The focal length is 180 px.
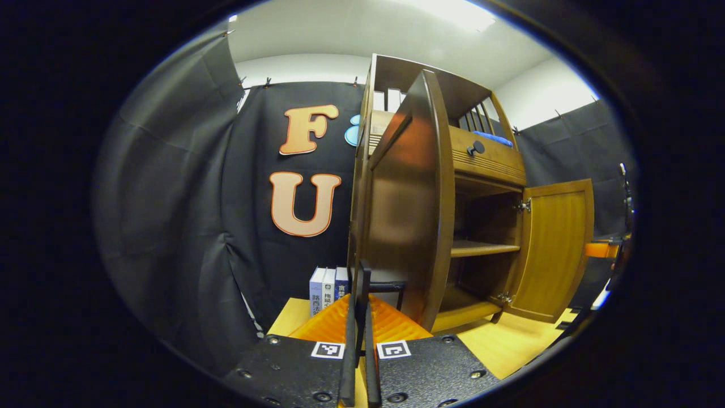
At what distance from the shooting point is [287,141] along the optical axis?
39.0cm

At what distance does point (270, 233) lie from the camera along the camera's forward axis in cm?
38.5

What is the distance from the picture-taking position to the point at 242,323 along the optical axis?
311mm

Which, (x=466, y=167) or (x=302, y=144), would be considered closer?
(x=466, y=167)

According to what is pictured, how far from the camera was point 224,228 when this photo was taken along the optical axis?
0.350 m

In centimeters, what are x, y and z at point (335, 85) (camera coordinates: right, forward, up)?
(-7.2, 41.1, 39.7)

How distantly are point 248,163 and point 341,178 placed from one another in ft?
0.778

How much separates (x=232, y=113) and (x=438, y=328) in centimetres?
71.7

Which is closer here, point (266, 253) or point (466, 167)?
point (466, 167)

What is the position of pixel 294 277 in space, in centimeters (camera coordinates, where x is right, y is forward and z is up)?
(-16.1, 38.9, -19.5)

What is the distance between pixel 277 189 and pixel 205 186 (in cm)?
19.3

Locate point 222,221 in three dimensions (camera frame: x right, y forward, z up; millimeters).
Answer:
(-337, 350, -41)

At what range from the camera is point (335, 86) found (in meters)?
0.410

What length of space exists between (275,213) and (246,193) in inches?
3.72

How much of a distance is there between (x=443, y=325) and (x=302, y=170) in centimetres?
44.3

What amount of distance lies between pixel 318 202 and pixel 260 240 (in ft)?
0.593

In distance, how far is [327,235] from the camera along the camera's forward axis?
1.310 ft

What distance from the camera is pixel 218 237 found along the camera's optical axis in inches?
13.22

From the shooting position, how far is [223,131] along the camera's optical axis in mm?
336

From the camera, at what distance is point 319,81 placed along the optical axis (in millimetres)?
406
